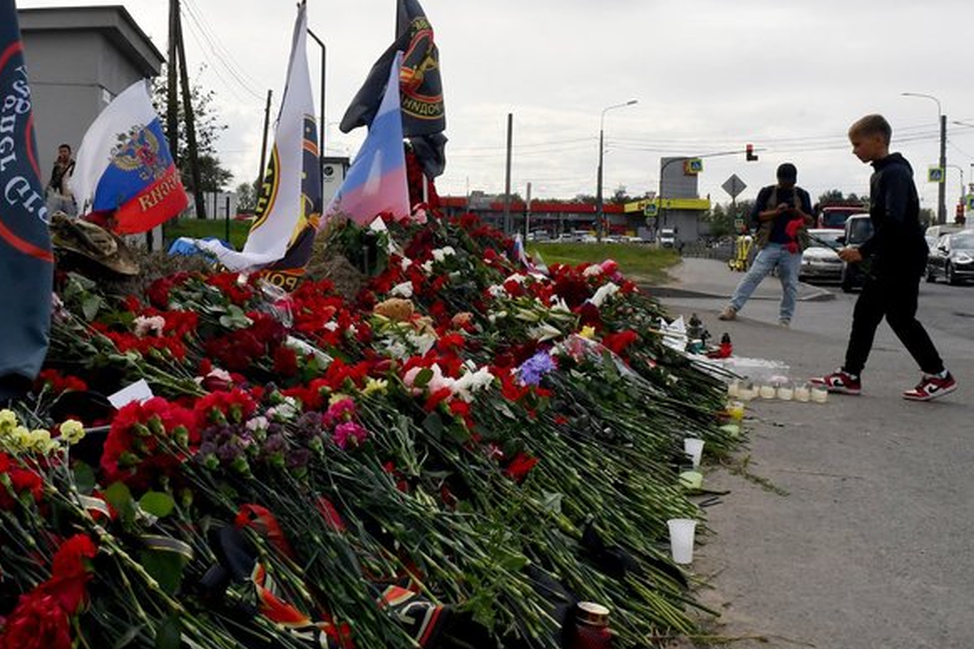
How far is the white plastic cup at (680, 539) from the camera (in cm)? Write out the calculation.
Edge pixels: (682, 518), (682, 565)
Actual span ≈ 16.6 cm
Apparent span = 565 - 518 = 47 px
Focal length ≈ 1020 px
Distance = focal length * actual span / apparent span = 1020 * 16.6 / 47 = 360.3 cm
